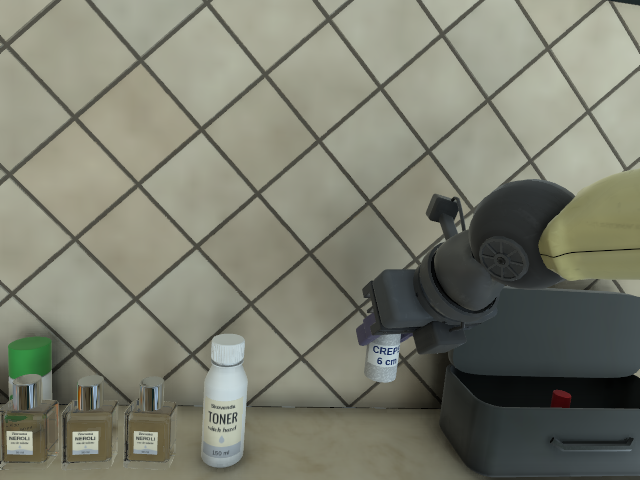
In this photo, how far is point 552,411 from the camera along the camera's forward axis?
46.8 centimetres

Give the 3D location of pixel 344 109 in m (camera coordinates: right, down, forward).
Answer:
(0.031, -0.163, 0.533)

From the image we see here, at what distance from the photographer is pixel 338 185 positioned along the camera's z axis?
0.547 metres

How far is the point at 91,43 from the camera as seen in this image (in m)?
0.487

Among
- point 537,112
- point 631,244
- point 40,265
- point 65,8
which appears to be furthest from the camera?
point 537,112

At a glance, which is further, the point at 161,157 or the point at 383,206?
the point at 383,206

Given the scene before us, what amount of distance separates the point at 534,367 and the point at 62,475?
1.822ft

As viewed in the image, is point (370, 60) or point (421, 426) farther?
point (421, 426)

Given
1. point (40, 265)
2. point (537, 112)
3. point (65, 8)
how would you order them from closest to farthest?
1. point (65, 8)
2. point (40, 265)
3. point (537, 112)

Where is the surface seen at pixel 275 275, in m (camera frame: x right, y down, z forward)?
(-0.058, 0.046, 0.555)

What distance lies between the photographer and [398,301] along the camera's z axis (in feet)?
1.174

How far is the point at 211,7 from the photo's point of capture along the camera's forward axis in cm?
49.8

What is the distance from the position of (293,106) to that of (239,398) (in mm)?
345

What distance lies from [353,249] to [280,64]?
24.8 centimetres

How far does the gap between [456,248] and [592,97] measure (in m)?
0.409

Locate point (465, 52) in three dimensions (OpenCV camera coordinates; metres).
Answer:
(0.185, -0.238, 0.541)

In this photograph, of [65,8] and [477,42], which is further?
[477,42]

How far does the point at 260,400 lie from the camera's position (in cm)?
58.0

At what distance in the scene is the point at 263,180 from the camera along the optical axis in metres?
0.535

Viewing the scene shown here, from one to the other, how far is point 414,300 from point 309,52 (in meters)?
0.333

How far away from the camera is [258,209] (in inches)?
21.23

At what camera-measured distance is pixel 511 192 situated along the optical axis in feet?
0.916

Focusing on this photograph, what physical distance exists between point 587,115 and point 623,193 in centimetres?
42.5
